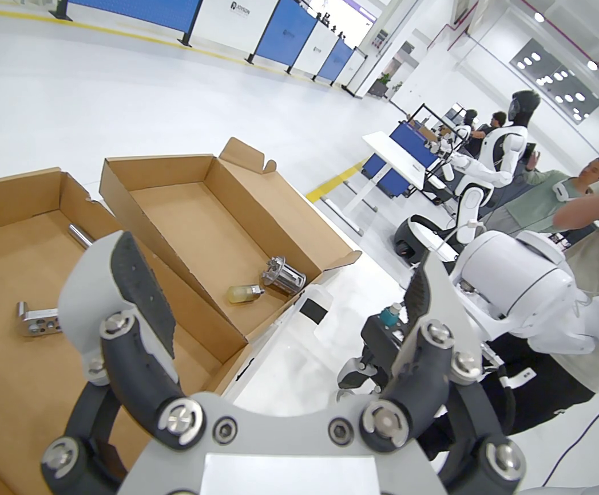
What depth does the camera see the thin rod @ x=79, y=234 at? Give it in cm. About 32.0 cm from the camera.
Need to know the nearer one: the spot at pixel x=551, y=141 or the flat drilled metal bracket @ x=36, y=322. The flat drilled metal bracket @ x=36, y=322 is closest.
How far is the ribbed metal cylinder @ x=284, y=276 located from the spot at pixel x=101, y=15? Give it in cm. Roughly 329.6 cm.
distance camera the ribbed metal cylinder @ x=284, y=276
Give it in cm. 45.3 cm or so.
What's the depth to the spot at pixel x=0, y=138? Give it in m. Somewhere near 1.012 m.
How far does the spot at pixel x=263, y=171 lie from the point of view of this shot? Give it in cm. I'd estimate 71.2 cm.
